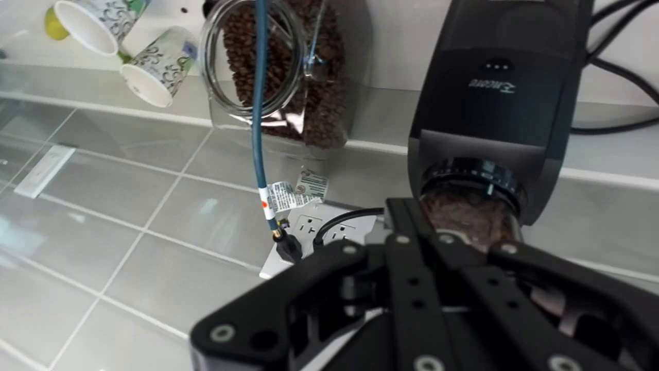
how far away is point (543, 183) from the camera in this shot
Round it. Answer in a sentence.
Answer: Point (543, 183) has a depth from the camera of 28 cm.
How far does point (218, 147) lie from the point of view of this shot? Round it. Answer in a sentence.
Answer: The photo places point (218, 147) at a depth of 64 cm.
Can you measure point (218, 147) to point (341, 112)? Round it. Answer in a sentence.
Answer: From point (218, 147) to point (341, 112) it is 27 cm.
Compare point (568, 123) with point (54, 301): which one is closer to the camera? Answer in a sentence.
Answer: Weighing point (568, 123) against point (54, 301) for camera distance, the nearer is point (568, 123).
